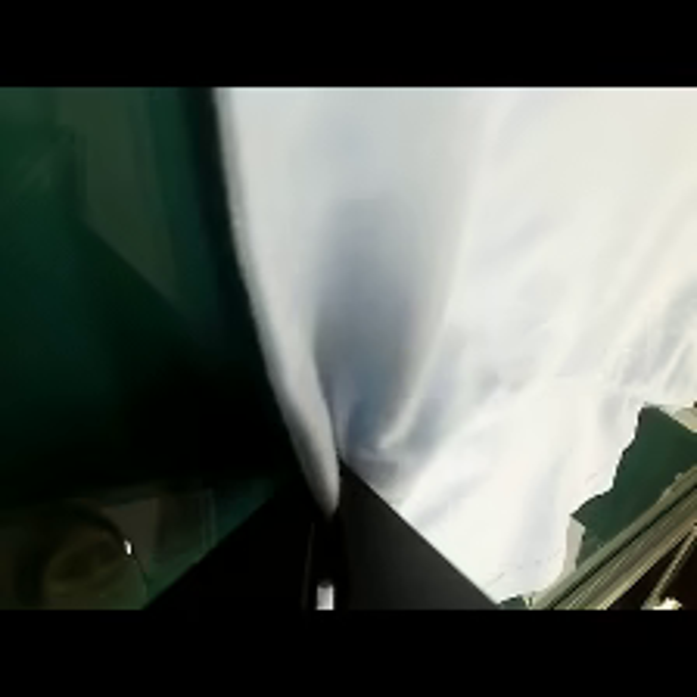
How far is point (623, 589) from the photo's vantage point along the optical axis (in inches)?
22.40
